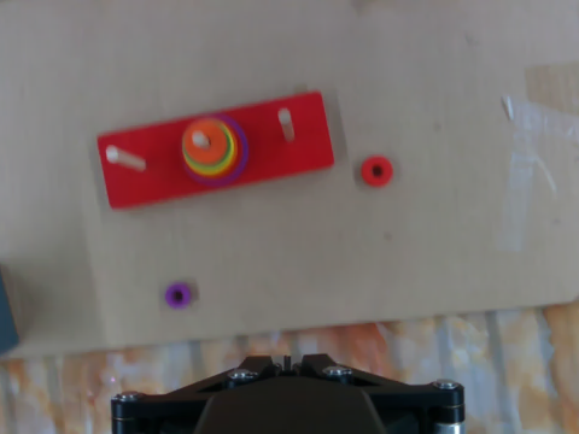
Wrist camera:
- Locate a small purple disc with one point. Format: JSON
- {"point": [179, 294]}
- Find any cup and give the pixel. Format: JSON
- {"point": null}
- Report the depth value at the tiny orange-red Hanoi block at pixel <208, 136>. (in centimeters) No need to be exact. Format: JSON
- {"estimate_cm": 38}
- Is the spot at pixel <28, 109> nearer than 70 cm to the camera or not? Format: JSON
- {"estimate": true}
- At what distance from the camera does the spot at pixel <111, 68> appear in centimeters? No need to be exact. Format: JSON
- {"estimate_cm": 44}
